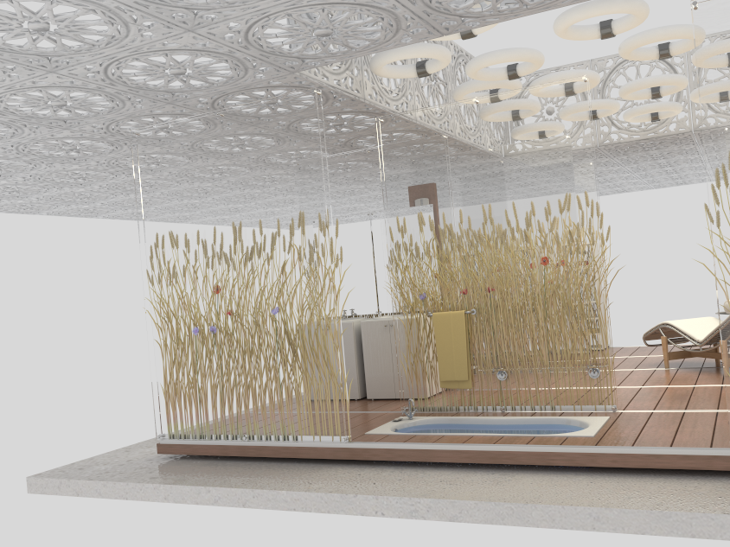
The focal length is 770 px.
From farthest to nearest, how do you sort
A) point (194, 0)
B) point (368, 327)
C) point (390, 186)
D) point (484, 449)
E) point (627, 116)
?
point (627, 116) > point (368, 327) > point (390, 186) > point (484, 449) > point (194, 0)

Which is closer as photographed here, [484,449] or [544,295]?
[484,449]

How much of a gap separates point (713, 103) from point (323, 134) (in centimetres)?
259

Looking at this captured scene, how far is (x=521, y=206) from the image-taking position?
20.4 feet

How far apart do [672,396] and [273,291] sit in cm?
343

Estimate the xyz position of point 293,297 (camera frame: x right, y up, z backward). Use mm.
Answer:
(-535, -182, -5726)

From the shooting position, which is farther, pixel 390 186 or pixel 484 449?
pixel 390 186

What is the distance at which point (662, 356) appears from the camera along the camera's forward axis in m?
9.28

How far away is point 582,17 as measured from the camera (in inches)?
231

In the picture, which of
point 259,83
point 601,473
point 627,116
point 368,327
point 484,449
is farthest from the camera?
point 627,116

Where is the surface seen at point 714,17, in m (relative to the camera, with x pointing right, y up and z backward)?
(1.99, 1.46, -4.46)

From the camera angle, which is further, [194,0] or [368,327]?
[368,327]

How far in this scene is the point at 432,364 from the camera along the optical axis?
6.59 m

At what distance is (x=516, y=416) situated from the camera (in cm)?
603

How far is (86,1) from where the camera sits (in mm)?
4132

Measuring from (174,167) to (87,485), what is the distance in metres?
2.58

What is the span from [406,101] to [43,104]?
3.52 metres

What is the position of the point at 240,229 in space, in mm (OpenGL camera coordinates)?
(-962, 342, -5925)

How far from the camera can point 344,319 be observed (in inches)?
323

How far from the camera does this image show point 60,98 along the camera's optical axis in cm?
590

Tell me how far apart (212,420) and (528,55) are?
414cm

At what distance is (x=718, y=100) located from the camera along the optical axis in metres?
4.46

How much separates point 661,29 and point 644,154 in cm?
556
